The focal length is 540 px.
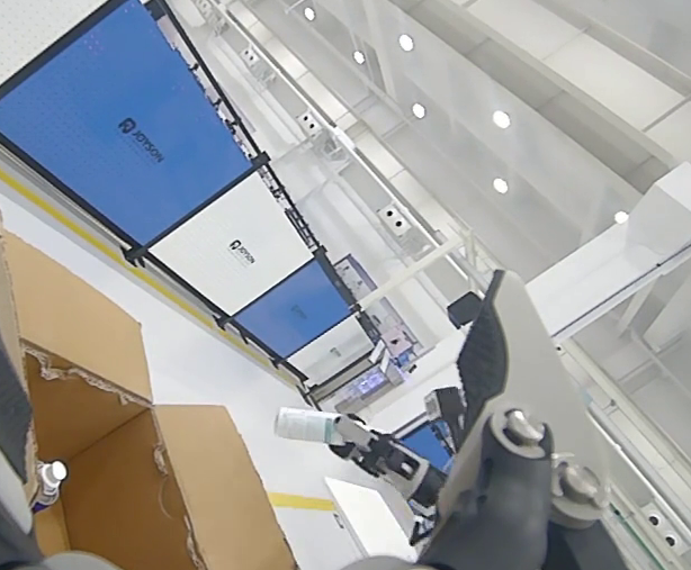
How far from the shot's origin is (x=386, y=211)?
8.146 metres

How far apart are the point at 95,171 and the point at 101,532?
2.682 m

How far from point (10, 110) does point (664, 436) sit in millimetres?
9011

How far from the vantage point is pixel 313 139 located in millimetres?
7990

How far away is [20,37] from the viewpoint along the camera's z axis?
206.3cm

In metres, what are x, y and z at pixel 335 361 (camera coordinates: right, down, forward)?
(-0.122, 0.918, 6.655)

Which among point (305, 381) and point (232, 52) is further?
point (232, 52)

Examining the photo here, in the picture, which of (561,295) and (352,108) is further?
(352,108)

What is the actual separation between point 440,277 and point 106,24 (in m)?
6.542

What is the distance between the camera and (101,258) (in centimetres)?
306.8

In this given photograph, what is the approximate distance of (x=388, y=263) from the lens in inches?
318.96

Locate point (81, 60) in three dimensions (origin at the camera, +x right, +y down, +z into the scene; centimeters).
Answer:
(-123.6, -107.8, 230.4)

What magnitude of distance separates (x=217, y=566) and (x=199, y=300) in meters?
3.954

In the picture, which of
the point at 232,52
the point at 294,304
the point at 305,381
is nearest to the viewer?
the point at 294,304

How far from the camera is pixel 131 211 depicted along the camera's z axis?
3.219 meters

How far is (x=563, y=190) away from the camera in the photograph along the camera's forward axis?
767.8cm

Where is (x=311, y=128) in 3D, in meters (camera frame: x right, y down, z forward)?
(-0.492, -2.340, 8.023)

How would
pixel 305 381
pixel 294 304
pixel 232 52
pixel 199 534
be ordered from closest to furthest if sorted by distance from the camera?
1. pixel 199 534
2. pixel 294 304
3. pixel 305 381
4. pixel 232 52

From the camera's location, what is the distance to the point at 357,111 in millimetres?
8589

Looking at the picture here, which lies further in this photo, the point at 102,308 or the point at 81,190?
the point at 81,190

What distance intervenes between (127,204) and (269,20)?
6.482m

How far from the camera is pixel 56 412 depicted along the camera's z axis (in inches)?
22.25

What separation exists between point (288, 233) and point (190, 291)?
91.8 cm
